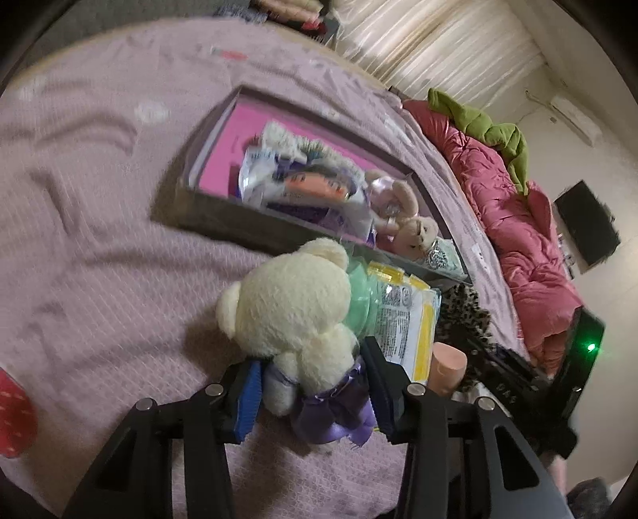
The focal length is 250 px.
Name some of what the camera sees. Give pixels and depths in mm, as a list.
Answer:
- cream teddy bear (291, 304): 94 mm
- dark box (223, 224): 129 mm
- doll packet (303, 188): 139 mm

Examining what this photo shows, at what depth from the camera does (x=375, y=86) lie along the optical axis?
2.895 feet

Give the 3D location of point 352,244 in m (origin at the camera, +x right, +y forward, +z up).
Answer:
(0.022, 0.145, 0.021)

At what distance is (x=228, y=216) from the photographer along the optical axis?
0.410ft

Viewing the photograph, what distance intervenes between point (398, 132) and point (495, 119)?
10.356ft

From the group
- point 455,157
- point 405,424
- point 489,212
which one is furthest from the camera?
point 455,157

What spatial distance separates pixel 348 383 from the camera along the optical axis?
0.097 meters

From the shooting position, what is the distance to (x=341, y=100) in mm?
414

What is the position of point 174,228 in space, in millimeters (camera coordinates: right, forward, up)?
(-81, 122, 29)

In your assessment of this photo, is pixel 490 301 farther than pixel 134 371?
Yes

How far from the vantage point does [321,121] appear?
0.280 metres

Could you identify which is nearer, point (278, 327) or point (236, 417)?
point (236, 417)

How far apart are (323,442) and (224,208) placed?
4.97 inches

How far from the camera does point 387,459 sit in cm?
13.4

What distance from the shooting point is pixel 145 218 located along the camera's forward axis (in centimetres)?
11.4

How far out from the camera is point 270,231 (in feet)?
0.452

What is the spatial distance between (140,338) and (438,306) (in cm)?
20.9

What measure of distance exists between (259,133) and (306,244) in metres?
0.179
